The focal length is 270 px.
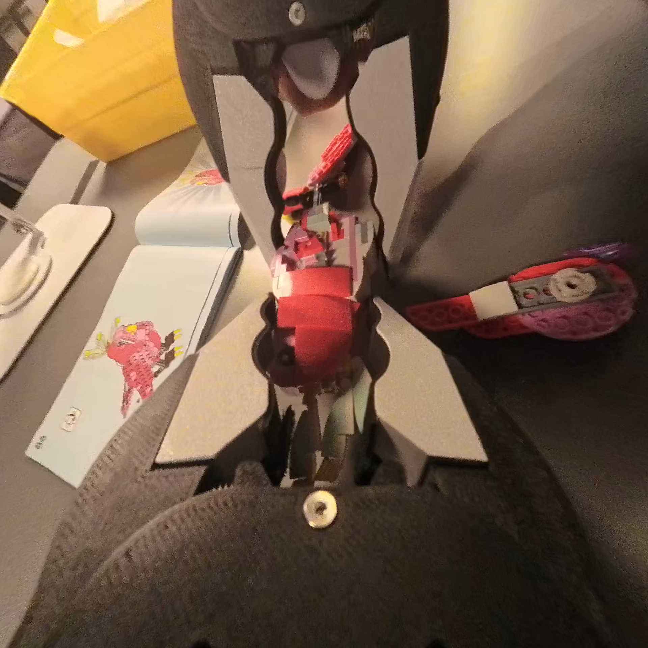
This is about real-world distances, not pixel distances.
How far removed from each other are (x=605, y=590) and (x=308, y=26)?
0.741 ft

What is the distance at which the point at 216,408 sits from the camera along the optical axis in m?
0.07

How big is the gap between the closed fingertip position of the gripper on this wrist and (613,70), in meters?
0.24

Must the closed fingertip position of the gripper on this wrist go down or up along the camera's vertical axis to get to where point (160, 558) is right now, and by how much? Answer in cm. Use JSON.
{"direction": "down", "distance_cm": 5.3}

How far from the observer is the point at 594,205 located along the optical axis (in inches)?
5.78

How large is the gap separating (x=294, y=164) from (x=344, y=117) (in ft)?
0.20

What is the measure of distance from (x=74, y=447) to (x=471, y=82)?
1.333 ft

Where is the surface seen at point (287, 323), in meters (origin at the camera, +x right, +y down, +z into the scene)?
(-0.016, 0.000, 0.118)

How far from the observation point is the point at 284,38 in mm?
102

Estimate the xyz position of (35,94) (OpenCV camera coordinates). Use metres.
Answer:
(-0.310, -0.247, 0.292)

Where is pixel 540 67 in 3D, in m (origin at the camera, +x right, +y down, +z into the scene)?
(0.154, -0.183, 0.194)

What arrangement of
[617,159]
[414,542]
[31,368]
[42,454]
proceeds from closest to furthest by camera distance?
[414,542] → [617,159] → [42,454] → [31,368]

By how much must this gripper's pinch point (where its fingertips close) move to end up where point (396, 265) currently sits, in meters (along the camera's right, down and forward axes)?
(0.044, -0.020, 0.012)

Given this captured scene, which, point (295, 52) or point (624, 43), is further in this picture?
point (624, 43)

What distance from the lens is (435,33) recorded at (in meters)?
0.10

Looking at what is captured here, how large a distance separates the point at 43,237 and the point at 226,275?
1.032 ft

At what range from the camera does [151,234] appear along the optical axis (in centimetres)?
26.0

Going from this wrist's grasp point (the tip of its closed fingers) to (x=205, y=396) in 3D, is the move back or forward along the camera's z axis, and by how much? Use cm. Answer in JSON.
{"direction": "back", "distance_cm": 7.5}

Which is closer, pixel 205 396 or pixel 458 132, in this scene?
pixel 205 396

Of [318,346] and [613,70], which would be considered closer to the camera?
[318,346]

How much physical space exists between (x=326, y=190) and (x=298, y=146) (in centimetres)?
7.5

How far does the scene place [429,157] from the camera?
19.7 cm

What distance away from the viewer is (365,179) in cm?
20.9

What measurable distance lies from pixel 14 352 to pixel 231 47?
1.132 feet

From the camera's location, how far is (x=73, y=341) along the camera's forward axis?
0.823 ft

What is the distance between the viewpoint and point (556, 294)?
125 millimetres

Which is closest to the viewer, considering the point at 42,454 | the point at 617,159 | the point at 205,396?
the point at 205,396
